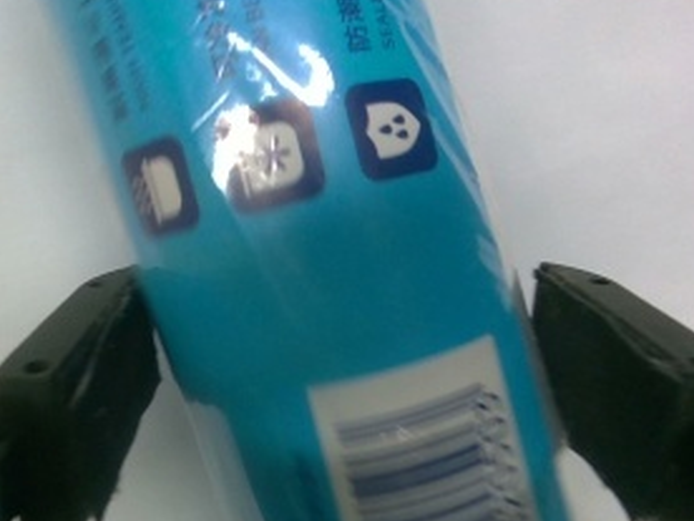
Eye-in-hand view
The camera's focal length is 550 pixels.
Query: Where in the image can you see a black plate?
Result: There isn't a black plate in this view.
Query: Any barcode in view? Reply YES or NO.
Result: YES
